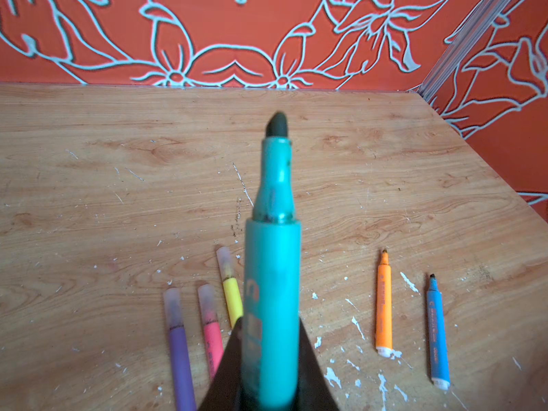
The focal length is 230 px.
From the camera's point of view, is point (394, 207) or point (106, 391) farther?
point (394, 207)

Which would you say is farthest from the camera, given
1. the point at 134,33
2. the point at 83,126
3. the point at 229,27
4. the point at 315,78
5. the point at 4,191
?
the point at 315,78

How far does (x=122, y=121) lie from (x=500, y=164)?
820mm

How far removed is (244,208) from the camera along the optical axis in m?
0.321

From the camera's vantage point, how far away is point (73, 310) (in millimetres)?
214

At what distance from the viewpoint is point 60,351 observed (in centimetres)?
19.7

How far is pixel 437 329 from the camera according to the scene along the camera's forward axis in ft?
0.927

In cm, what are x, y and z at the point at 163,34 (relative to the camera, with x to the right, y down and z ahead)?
(-19.2, -27.7, 38.2)

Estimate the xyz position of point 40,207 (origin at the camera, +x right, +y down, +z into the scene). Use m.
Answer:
(-0.271, 0.002, 0.254)

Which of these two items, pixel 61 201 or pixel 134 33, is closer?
pixel 61 201

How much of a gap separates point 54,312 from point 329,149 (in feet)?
1.396

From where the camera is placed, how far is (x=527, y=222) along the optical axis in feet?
1.485

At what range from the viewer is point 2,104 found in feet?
1.028

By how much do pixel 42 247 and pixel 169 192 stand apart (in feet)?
0.454

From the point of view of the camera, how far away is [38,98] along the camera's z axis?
33.4 cm

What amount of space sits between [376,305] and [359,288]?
0.084ft

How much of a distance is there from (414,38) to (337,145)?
362 millimetres

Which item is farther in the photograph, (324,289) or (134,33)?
(134,33)

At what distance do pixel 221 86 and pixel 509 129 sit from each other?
0.668m

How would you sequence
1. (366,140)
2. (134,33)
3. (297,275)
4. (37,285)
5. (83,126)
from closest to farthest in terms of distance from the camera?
1. (297,275)
2. (37,285)
3. (83,126)
4. (134,33)
5. (366,140)

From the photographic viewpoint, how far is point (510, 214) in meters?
0.452

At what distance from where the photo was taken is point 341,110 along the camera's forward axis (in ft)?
1.680

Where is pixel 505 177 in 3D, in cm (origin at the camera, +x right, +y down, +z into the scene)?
(55.3, -6.4, 57.9)
